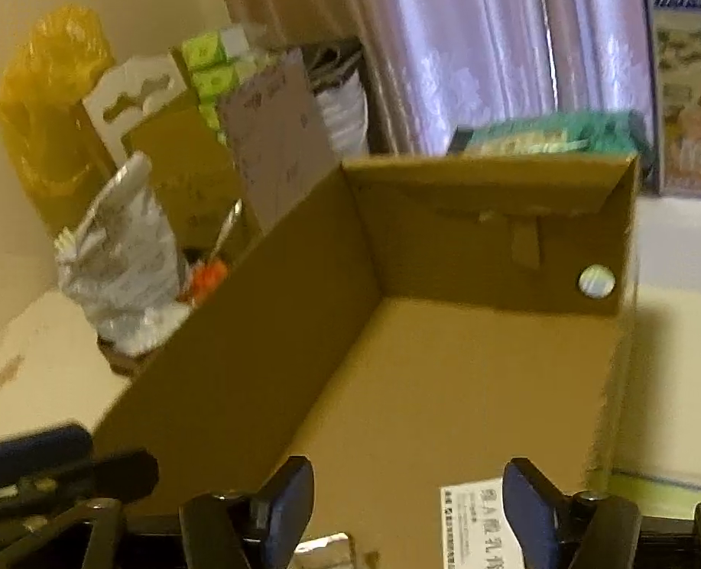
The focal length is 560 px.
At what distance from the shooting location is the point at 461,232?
1.313 ft

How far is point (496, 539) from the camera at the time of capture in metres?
0.250

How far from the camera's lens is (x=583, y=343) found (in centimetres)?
37.5

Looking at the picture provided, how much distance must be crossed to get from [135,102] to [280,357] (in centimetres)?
118.2

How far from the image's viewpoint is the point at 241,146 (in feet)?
3.623

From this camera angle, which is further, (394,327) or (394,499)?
(394,327)

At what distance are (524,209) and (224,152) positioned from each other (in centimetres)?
82.4

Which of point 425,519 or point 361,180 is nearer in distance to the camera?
point 425,519

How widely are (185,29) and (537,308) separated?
1795mm

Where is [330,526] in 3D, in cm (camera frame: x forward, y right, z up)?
(32.0, -1.4, -14.3)

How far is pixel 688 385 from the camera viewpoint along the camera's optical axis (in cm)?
32.0

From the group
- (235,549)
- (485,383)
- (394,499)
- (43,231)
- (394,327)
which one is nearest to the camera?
(235,549)

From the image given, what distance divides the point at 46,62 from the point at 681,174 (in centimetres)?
137.7

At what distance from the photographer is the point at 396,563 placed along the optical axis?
287 millimetres

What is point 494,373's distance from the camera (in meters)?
0.381

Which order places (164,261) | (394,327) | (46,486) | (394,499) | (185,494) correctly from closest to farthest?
(46,486) < (185,494) < (394,499) < (394,327) < (164,261)

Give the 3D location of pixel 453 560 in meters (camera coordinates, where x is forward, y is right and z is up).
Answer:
(0.250, 0.048, -0.132)

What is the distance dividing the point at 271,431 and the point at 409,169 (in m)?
0.199

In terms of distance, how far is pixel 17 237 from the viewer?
55.24 inches

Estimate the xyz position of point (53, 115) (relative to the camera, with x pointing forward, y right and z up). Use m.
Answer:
(1.226, -0.730, 0.421)

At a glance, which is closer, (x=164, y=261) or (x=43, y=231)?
(x=164, y=261)

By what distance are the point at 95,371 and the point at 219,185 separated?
1.478 ft

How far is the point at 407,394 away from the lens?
1.277 ft
